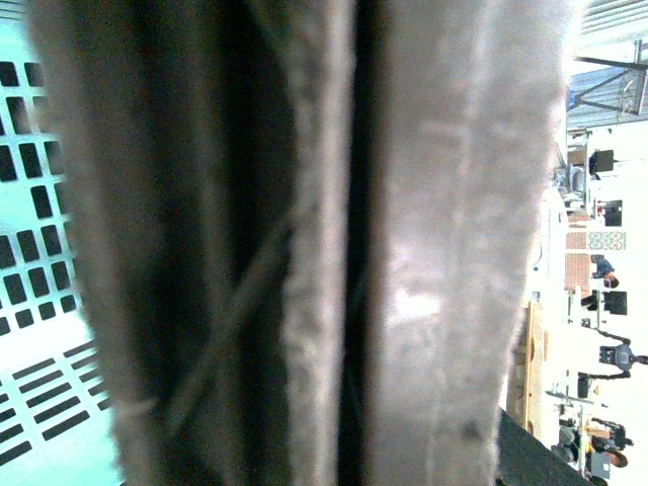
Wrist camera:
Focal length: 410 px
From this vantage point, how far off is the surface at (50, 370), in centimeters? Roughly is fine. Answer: ~25 centimeters.
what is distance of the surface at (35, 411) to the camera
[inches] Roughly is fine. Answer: ~9 inches.
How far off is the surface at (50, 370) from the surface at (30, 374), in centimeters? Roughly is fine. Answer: ~1 centimeter.
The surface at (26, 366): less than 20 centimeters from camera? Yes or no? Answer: No.
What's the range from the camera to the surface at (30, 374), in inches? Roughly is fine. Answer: ~10 inches.
